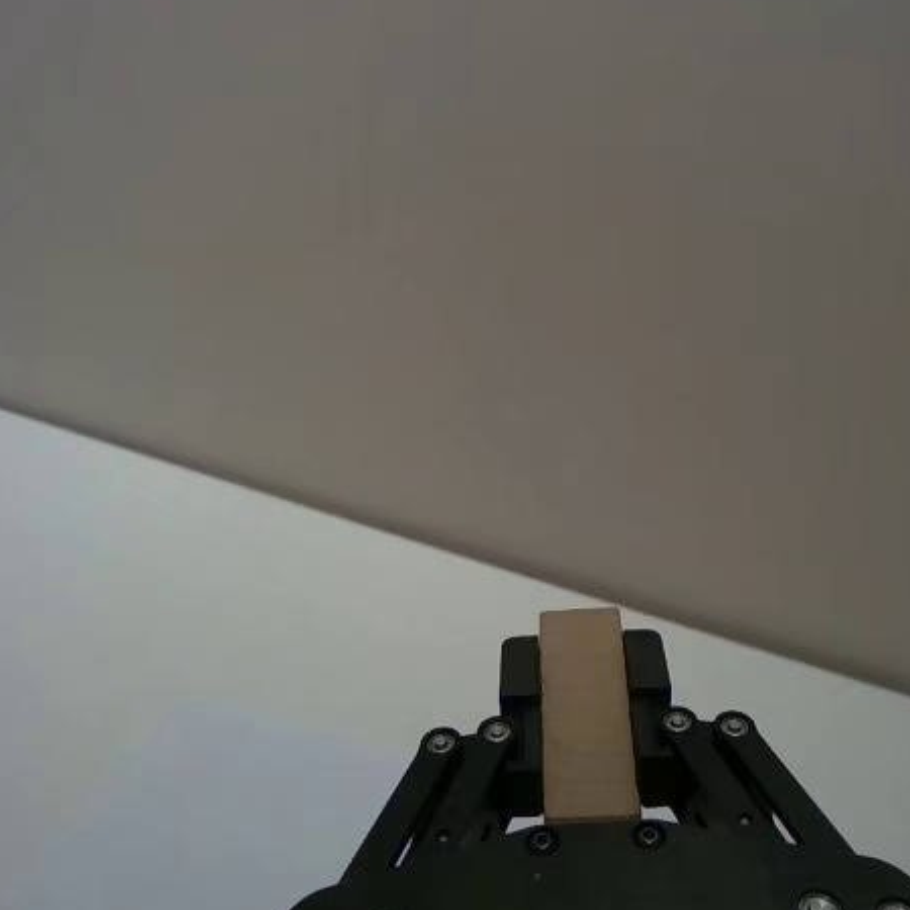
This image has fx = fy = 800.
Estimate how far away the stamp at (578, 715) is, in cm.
14.7
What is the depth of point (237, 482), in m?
0.502
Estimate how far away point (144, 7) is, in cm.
39.9
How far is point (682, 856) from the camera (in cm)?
10.5
